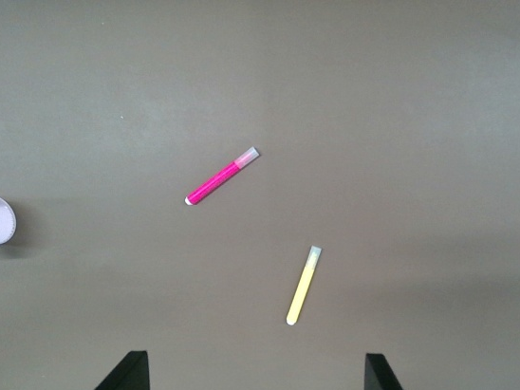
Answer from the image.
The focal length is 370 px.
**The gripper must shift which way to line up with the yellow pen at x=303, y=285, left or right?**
Right

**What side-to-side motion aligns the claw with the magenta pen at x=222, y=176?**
8.0 centimeters to the left

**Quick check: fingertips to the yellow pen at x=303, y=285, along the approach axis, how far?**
40.6 centimeters

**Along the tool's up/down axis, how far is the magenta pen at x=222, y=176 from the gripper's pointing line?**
9.3 centimeters up

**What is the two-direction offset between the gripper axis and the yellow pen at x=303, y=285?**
4.3 centimeters to the right, 7.5 centimeters down

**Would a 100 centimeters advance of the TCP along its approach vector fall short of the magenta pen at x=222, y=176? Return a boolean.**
False

